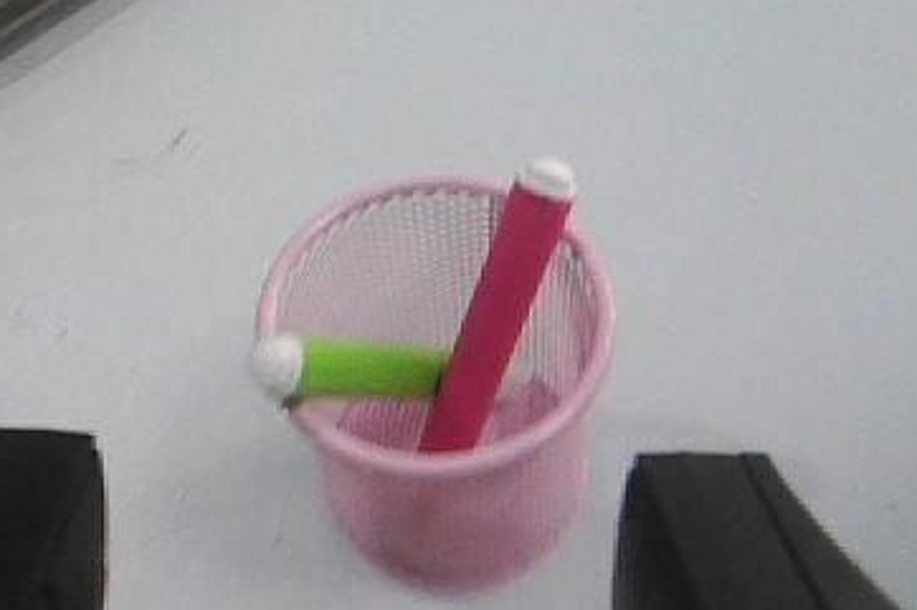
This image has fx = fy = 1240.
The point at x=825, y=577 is 272 millimeters above the work surface.
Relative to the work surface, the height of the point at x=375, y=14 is 0 millimeters.
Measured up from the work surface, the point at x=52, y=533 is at 276 millimeters.
